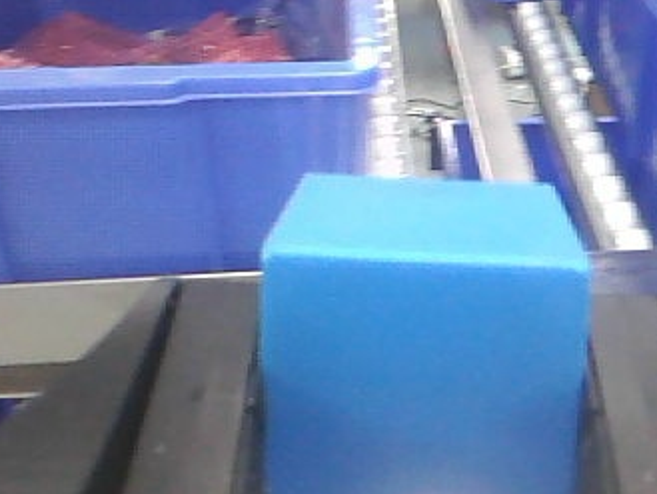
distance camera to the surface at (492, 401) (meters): 0.106
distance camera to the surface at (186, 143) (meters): 0.585
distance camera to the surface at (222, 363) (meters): 0.102
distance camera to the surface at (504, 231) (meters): 0.106
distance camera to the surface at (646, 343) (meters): 0.105
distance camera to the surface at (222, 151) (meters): 0.591
